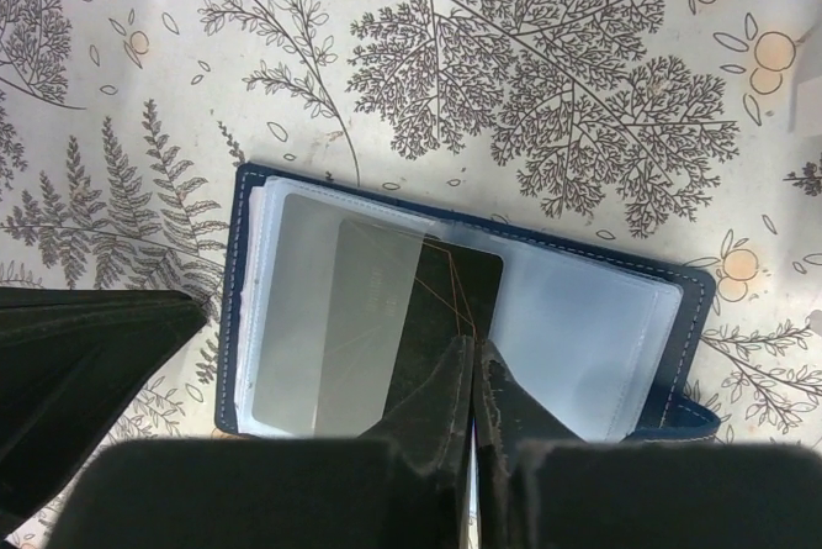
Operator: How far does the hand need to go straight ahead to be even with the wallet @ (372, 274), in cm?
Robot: 3.6 cm.
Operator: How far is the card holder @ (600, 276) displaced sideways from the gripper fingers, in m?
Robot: Right 0.039 m.
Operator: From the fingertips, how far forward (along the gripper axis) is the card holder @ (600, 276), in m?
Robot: 0.026 m.
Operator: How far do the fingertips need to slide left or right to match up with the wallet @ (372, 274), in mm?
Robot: Left 34 mm.
